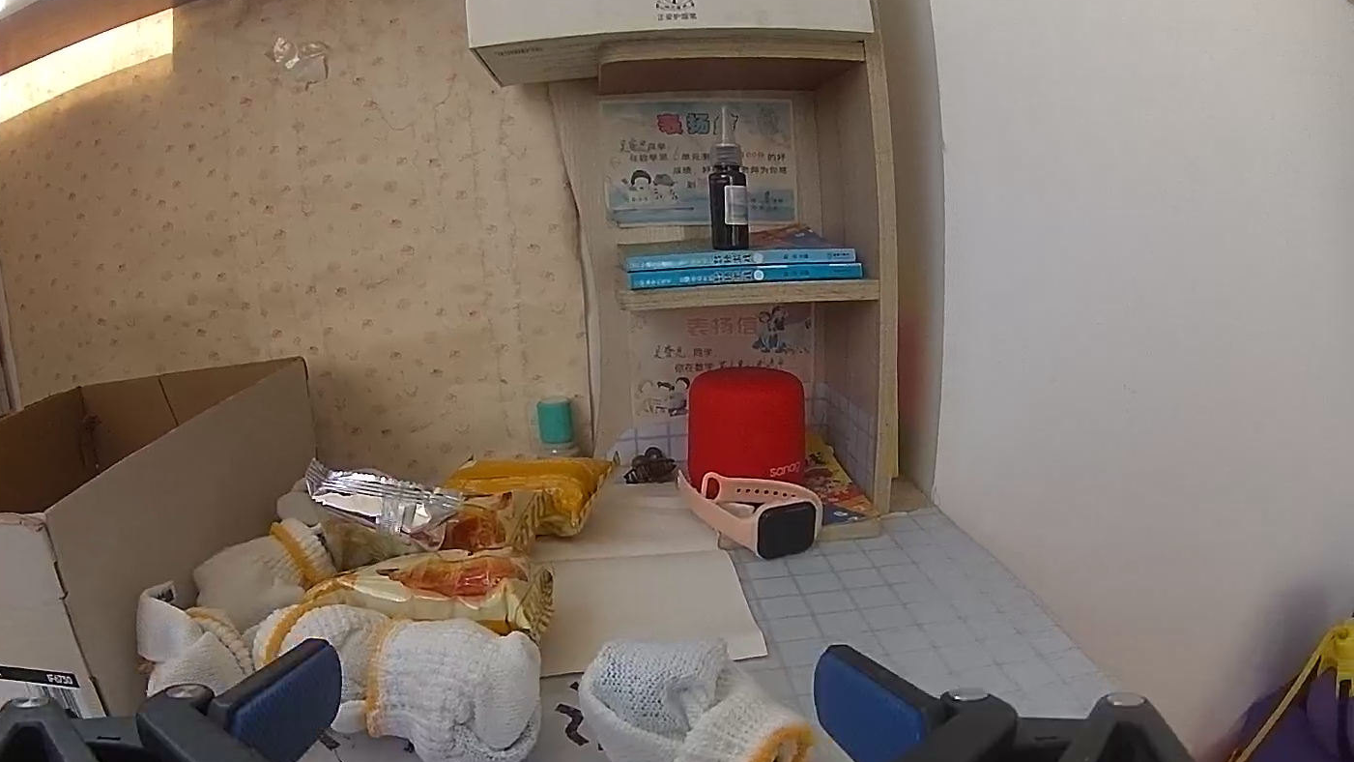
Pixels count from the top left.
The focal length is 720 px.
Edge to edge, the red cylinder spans 7.5 cm.
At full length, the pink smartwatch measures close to 7.8 cm.
